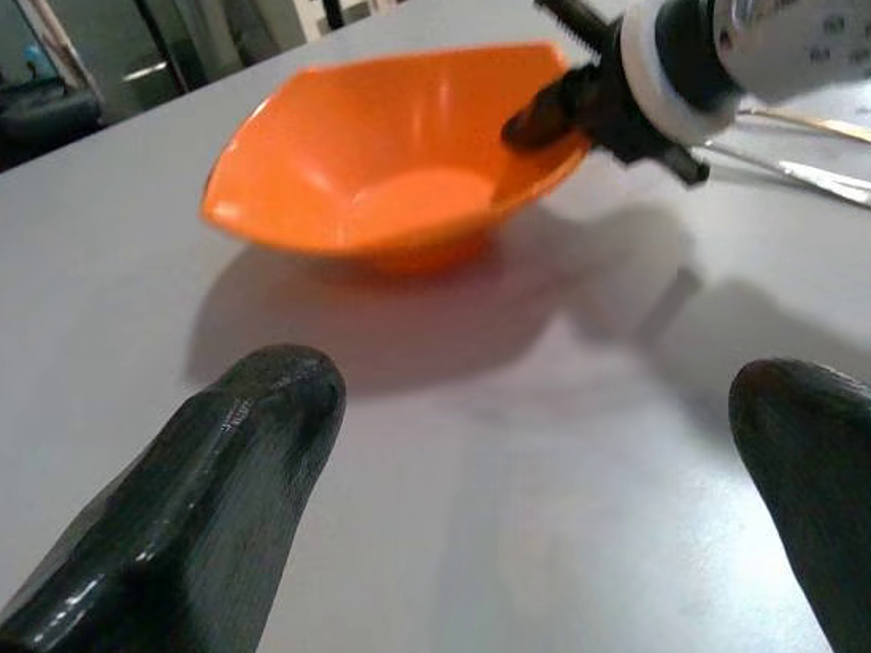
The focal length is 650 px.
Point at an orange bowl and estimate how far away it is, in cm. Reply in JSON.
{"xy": [376, 160], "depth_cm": 38.4}
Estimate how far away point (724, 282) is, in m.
0.27
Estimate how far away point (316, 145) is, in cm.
37.0
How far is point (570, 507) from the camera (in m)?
0.20
